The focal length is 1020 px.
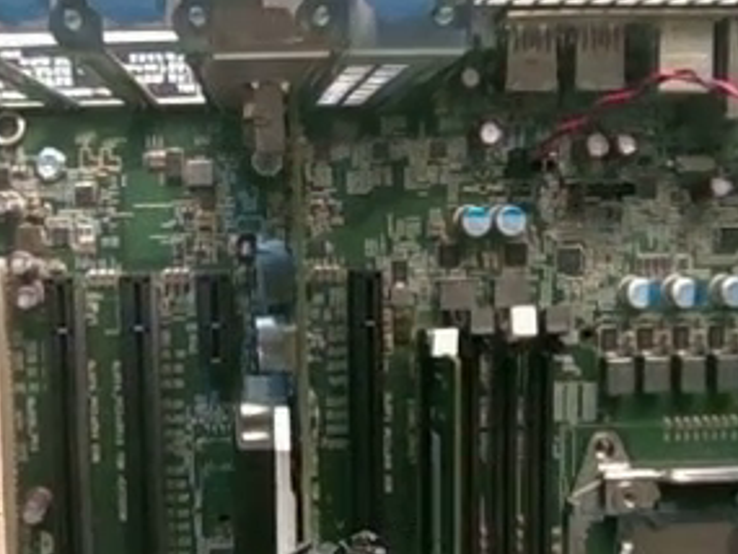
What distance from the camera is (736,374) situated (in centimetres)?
28.9

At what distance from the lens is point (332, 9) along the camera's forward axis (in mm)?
169

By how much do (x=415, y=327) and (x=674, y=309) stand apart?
0.073 metres

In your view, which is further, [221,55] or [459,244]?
[459,244]

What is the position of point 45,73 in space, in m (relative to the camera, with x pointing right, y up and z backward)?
(-0.069, 0.043, -0.213)

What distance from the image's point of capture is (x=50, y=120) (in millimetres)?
270

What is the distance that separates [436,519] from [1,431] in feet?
0.394

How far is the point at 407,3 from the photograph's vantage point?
0.533ft

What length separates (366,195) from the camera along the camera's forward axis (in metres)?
0.281

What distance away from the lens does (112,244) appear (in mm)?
274

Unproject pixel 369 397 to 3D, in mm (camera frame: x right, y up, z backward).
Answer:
(0, -33, -282)

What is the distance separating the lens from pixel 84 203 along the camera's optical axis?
0.272m

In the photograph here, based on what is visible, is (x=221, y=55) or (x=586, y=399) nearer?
(x=221, y=55)

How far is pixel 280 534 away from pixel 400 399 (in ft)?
0.256

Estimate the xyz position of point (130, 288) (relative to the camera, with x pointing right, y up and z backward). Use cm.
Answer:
(-6.5, -0.3, -27.3)

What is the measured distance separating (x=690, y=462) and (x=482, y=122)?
0.373ft

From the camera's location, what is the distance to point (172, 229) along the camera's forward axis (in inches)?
10.85

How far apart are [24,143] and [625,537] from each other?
200mm

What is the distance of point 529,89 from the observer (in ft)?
0.882

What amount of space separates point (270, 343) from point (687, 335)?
13.1cm
